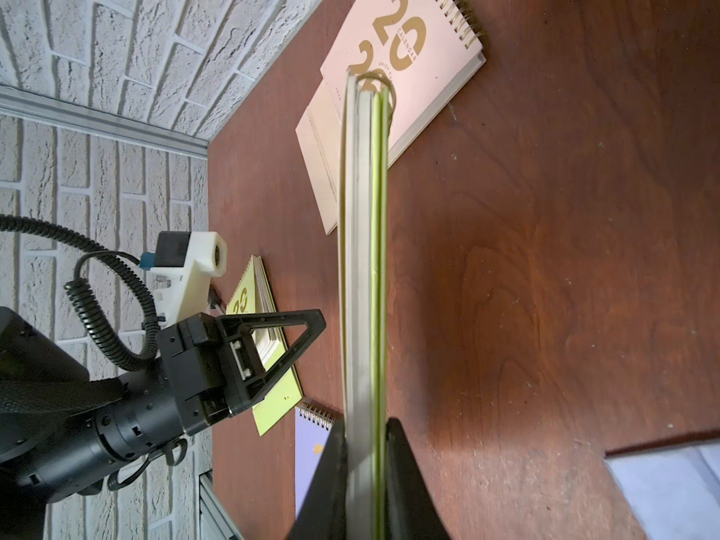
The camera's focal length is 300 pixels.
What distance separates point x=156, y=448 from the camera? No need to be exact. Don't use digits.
Twenty-two centimetres

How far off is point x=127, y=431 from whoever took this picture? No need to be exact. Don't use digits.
Twenty-one centimetres

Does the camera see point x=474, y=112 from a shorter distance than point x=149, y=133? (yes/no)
Yes

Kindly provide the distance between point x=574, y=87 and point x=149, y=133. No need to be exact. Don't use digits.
Eighty-one centimetres

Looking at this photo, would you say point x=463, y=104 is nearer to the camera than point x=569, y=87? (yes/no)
No

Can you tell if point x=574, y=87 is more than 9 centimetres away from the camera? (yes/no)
Yes

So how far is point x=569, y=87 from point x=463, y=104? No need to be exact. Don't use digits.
Seven centimetres

